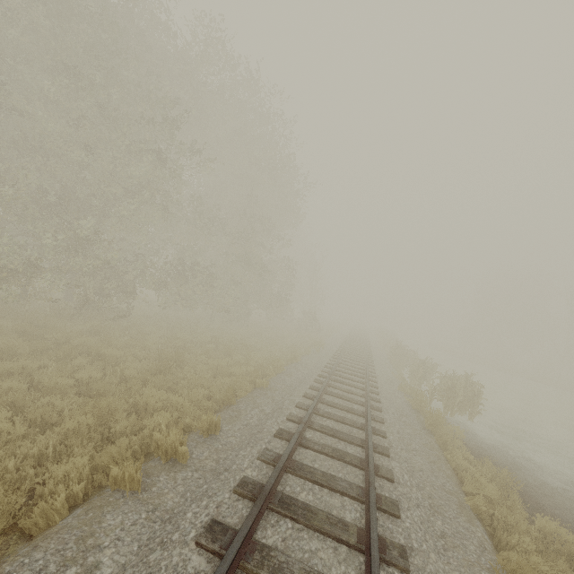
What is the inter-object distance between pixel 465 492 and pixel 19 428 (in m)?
9.25

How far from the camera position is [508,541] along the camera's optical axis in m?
5.03

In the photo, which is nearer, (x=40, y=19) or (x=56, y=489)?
(x=56, y=489)

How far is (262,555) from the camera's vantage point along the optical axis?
3.32 meters

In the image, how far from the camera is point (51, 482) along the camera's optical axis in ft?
13.8

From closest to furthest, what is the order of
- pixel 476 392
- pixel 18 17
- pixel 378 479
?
1. pixel 378 479
2. pixel 18 17
3. pixel 476 392

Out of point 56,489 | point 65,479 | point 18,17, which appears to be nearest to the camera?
point 56,489

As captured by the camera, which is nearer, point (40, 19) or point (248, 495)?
point (248, 495)

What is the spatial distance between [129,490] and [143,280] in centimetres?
1273

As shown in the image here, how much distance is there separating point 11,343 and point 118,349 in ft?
9.78

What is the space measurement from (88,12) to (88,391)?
535 inches

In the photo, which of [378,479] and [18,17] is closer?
[378,479]

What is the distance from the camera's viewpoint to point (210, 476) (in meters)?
4.67

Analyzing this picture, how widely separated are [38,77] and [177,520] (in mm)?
16357

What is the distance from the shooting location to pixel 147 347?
11.5 metres

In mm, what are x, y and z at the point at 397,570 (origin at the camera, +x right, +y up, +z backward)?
(1392, -3568, -3607)

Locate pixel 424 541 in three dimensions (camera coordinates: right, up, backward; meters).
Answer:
(2.05, -3.79, -4.28)

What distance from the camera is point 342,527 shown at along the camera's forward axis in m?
4.02

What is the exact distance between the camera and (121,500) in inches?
153

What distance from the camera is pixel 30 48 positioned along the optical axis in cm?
1038

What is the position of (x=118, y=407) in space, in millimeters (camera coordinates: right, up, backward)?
(-3621, -2597, -6180)

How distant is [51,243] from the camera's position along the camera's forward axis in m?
11.7
